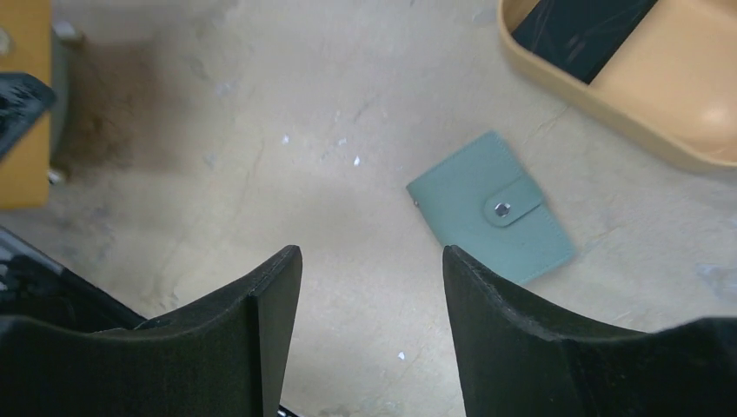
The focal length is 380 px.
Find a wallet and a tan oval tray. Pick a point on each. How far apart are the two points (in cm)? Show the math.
Wallet: pixel (480, 199), depth ~ 26.9 cm
Tan oval tray: pixel (661, 93), depth ~ 25.0 cm
Offset across the image ~ 13.7 cm
Depth offset = 26.9 - 25.0 = 1.9 cm
Total distance = sqrt(offset across the image**2 + depth offset**2) = sqrt(13.7**2 + 1.9**2) = 13.8 cm
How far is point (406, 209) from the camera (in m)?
0.307
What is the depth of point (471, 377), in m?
0.108
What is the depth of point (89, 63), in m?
0.409
